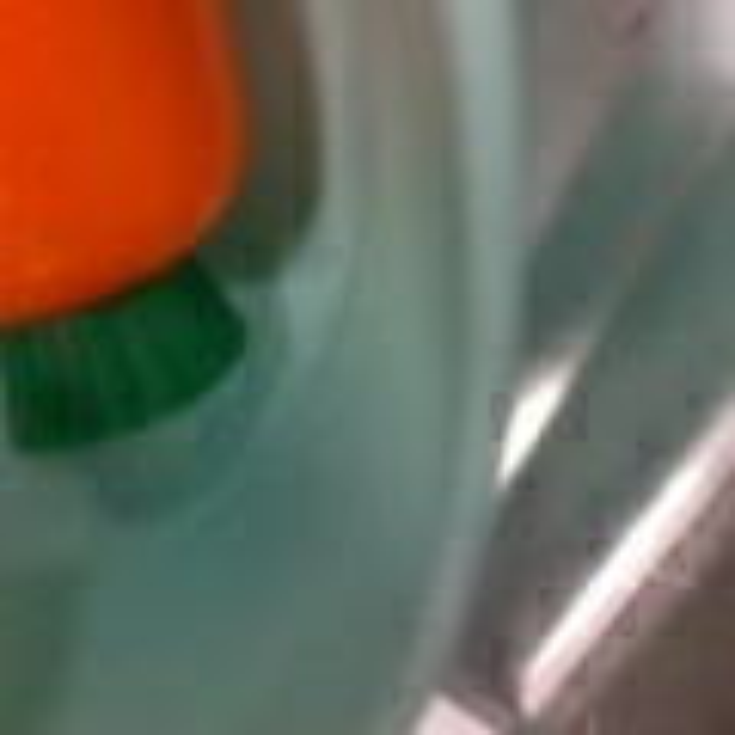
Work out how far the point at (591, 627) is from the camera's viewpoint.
88 millimetres

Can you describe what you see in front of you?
I see a close-up, blurry view of a smooth, shiny orange object with a ridged green end, at the upper left. It is in or on a pale blue-green, curved surface that looks like a dish or bowl. To the right there are grey and greenish surfaces with bright, shiny edges.

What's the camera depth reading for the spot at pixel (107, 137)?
52 millimetres

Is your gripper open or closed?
Can't tell from this view

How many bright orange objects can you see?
One

